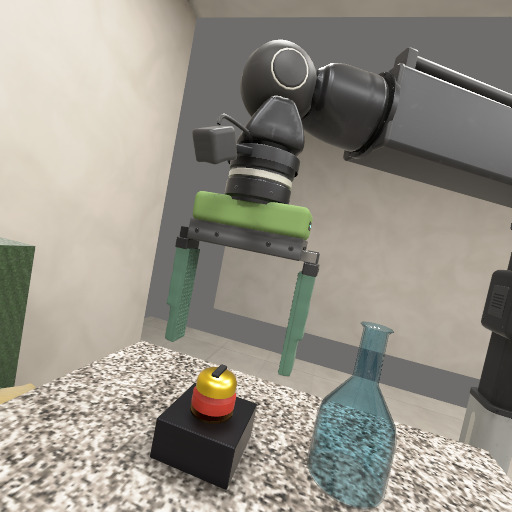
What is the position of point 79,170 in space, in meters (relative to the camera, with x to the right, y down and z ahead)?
(-0.986, -0.477, 1.616)

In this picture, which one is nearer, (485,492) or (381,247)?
(485,492)

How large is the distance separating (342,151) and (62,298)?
383.0cm

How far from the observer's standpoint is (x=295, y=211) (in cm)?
25.3

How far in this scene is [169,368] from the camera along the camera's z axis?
564 millimetres

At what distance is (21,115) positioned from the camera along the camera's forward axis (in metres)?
1.28

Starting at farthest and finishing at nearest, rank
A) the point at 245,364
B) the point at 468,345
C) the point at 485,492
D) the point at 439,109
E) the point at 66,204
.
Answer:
the point at 468,345
the point at 245,364
the point at 66,204
the point at 485,492
the point at 439,109

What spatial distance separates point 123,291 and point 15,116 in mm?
1267

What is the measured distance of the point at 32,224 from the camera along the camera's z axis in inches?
56.20

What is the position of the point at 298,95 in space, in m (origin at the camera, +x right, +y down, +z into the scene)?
(0.037, -0.142, 0.255)

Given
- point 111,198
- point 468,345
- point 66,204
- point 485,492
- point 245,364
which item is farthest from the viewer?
point 468,345

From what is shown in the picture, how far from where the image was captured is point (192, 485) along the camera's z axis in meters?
0.32

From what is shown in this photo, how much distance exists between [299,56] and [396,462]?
52.9 centimetres

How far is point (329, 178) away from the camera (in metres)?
4.19

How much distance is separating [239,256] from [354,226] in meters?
1.76

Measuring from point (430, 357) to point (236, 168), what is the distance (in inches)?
178.90

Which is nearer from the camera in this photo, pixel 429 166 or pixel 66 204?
pixel 429 166

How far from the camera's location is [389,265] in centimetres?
399.5

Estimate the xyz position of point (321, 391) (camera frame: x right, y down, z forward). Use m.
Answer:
(0.584, 1.209, 2.583)

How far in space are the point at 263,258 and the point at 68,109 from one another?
10.652ft

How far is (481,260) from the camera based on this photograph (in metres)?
3.72

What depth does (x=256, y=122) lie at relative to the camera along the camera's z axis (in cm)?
24.8

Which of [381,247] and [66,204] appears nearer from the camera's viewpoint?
[66,204]
